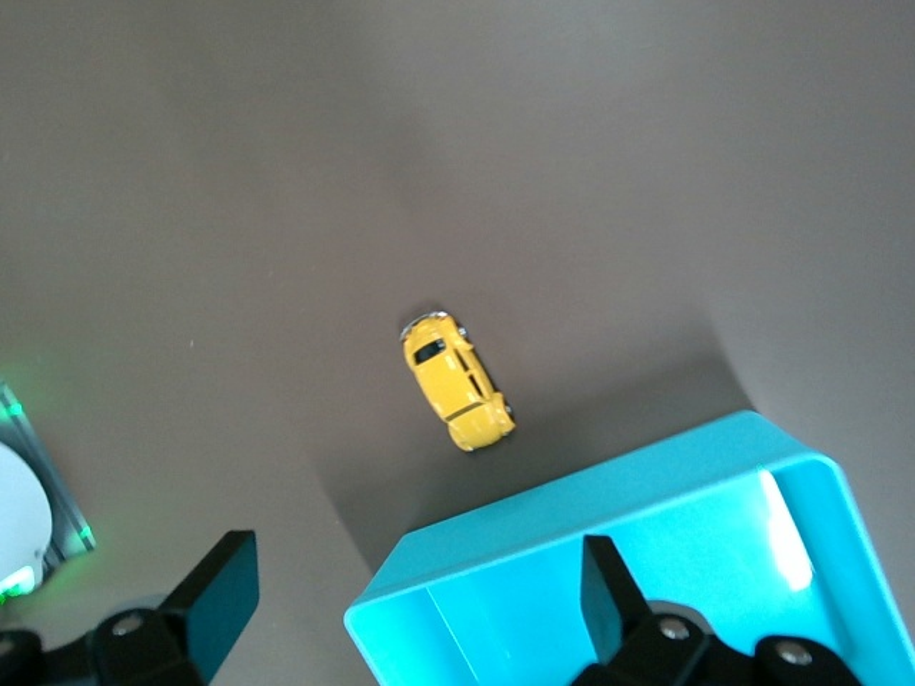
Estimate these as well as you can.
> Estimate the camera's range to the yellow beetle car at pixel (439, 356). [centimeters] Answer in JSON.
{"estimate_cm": 39.0}
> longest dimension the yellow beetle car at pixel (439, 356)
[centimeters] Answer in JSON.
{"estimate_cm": 10.7}
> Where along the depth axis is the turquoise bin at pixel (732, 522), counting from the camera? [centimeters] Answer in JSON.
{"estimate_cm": 41.4}
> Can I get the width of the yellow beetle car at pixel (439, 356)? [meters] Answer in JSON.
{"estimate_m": 0.045}
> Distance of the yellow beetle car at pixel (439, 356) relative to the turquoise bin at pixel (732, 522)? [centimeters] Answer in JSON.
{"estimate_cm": 25.4}
